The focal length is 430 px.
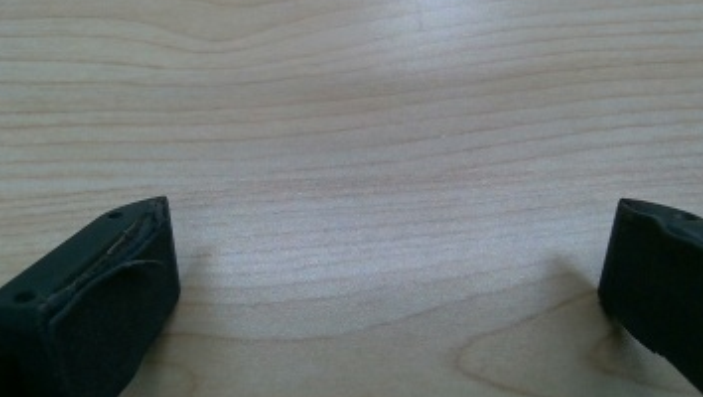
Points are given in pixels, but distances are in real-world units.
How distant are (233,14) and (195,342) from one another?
3.70 inches

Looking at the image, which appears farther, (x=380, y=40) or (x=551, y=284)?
(x=380, y=40)

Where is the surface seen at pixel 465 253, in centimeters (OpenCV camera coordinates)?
(2.6, 1.2, 9.8)

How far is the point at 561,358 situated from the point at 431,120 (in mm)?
63

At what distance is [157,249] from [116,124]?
0.176 ft

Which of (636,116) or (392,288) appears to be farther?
(636,116)

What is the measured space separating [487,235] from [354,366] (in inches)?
1.65

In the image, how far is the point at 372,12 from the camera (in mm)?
129

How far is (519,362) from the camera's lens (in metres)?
0.09

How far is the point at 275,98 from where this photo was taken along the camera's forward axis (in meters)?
0.12

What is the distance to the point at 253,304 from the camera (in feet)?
0.30

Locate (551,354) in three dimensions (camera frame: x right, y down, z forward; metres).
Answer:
(0.041, 0.032, 0.089)

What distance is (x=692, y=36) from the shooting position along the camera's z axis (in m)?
0.13

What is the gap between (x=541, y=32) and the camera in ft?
0.42

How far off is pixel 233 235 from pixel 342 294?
1.13 inches

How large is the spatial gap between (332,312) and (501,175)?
53 mm

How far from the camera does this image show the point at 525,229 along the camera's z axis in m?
0.10

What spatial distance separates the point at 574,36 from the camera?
12.6 centimetres

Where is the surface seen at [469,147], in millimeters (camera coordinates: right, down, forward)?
(30, -13, 109)

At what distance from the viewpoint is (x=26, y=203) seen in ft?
0.33

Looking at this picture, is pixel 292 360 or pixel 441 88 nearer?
pixel 292 360
